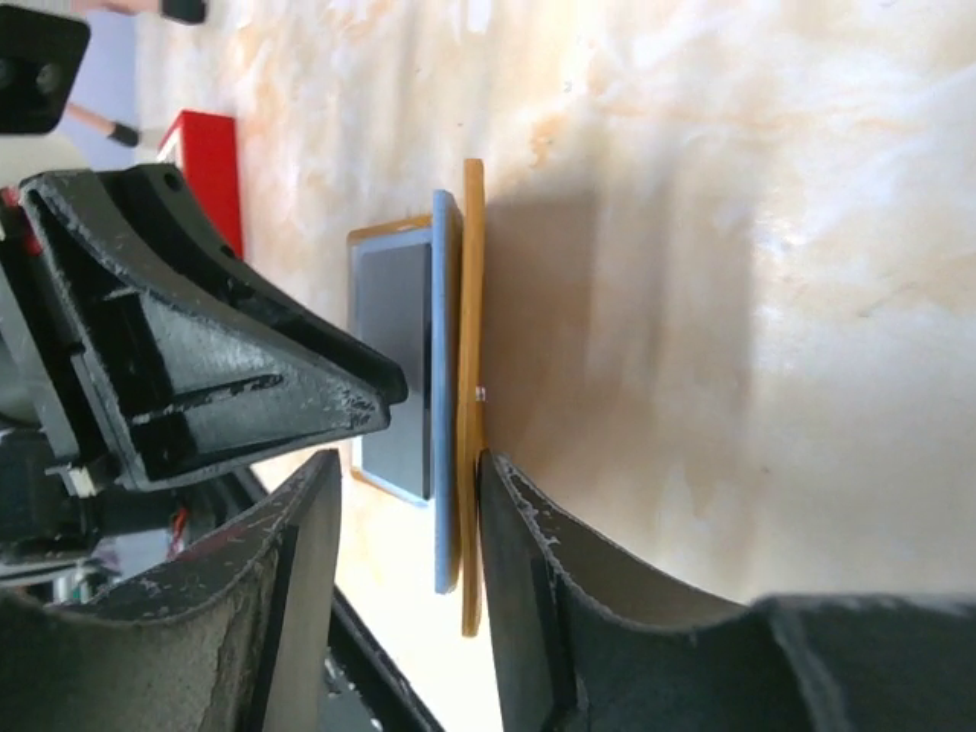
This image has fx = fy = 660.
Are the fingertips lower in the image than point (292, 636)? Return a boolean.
false

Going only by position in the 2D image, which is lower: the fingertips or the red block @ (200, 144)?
the fingertips

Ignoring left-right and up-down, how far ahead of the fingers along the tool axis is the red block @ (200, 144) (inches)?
approx. 11 inches

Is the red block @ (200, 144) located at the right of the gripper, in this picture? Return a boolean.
false

